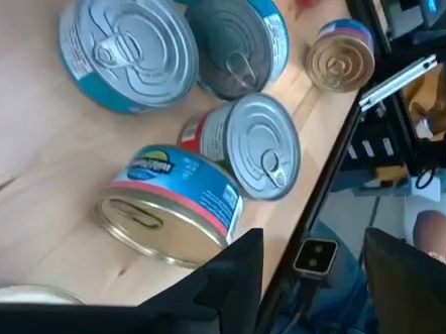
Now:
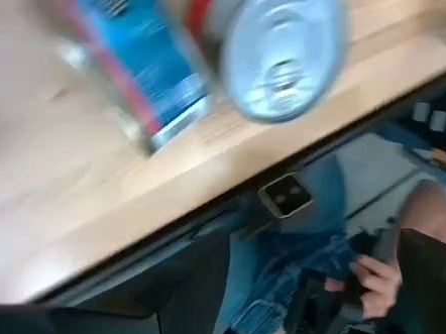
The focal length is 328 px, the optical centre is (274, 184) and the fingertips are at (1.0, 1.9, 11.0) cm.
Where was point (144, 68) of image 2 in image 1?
[201, 195]
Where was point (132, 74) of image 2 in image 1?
[197, 202]
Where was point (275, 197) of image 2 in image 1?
[308, 263]
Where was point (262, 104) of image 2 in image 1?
[269, 187]
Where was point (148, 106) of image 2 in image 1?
[216, 218]
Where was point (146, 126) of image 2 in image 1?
[221, 233]
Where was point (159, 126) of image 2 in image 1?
[226, 229]
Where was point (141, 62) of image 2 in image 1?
[198, 191]
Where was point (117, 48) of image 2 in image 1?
[183, 190]
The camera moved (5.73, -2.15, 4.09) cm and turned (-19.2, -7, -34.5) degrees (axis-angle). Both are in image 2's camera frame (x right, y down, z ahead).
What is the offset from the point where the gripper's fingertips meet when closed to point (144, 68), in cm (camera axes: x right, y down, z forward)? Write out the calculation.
Match in image 1: (201, 195)
Lens distortion: small
Without the rotation = (201, 195) rotated by (19.2, 7, 34.5) degrees = (277, 55)
Shift in x = 277 - 144 = 133 px
Pixels from centre = 277 - 274 = 3 px
Depth = (focal length * move right - pixels from centre * move ahead) / shift = (328 * 5.73 - 3 * 4.09) / 133 = (1879.44 - 12.27) / 133 = 1867.17 / 133 = 14.0 cm
Right of the camera = (x - centre x) * depth / focal length = (144 - 274) * 14.0 / 328 = -5.5 cm
Down from the camera = (y - centre y) * depth / focal length = (68 - 184) * 14.0 / 328 = -5.0 cm
From the fingertips = (right, down, depth) - fingertips = (-5.5, -5.0, 14.0) - (1.0, 1.9, 11.0) = (-6.5, -6.9, 3.0) cm
Is that point where the fingertips would close? no
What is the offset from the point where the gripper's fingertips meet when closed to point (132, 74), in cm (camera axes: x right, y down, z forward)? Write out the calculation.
Match in image 1: (197, 202)
Lens distortion: small
Without the rotation = (197, 202) rotated by (19.2, 7, 34.5) degrees = (270, 59)
Shift in x = 270 - 132 = 138 px
Pixels from centre = 270 - 274 = -4 px
Depth = (focal length * move right - pixels from centre * move ahead) / shift = (328 * 5.73 - (-4) * 4.09) / 138 = (1879.44 - (-16.36)) / 138 = 1895.8 / 138 = 13.7 cm
Right of the camera = (x - centre x) * depth / focal length = (132 - 274) * 13.7 / 328 = -5.9 cm
Down from the camera = (y - centre y) * depth / focal length = (74 - 184) * 13.7 / 328 = -4.6 cm
From the fingertips = (right, down, depth) - fingertips = (-5.9, -4.6, 13.7) - (1.0, 1.9, 11.0) = (-6.9, -6.5, 2.7) cm
Is that point where the fingertips would close? no
